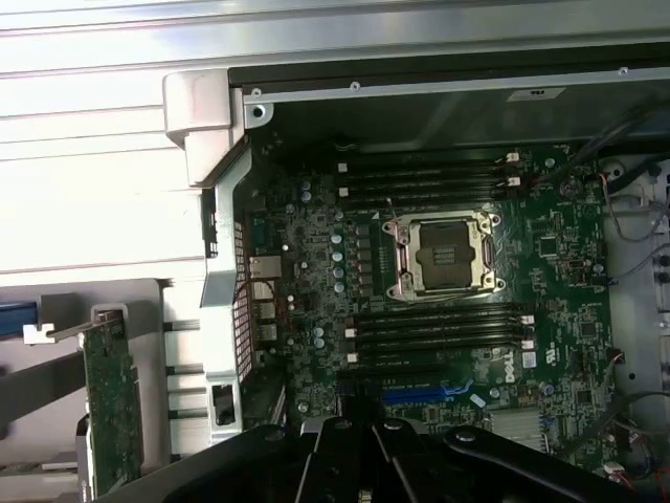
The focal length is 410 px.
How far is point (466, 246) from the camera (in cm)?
35.3
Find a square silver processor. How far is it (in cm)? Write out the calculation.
Position in the image: (445, 248)
Endpoints: (395, 259), (493, 252)
Apparent span = √((493 − 395)² + (259 − 252)²) = 98 px
Physical span ≈ 8.5 cm
Depth = focal length × physical span / apparent span = 410 × 8.5 / 98 = 35.6 cm
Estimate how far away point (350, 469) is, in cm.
8.4
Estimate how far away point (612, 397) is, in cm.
35.4
